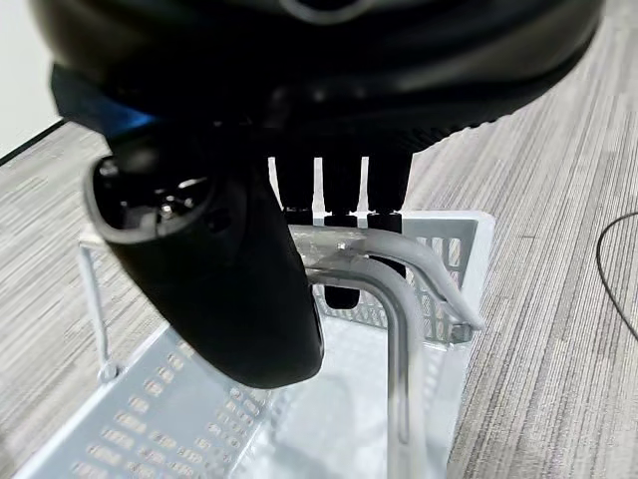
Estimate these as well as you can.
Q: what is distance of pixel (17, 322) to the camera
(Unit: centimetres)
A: 102.1 centimetres.
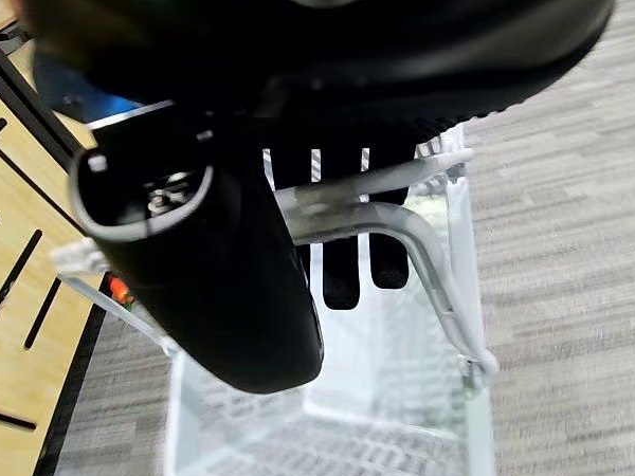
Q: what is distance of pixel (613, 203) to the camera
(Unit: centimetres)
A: 76.0 centimetres.
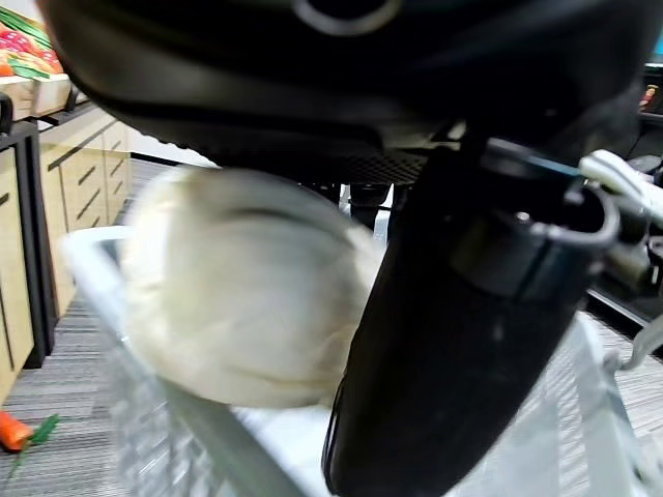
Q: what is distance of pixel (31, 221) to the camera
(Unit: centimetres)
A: 67.6 centimetres.
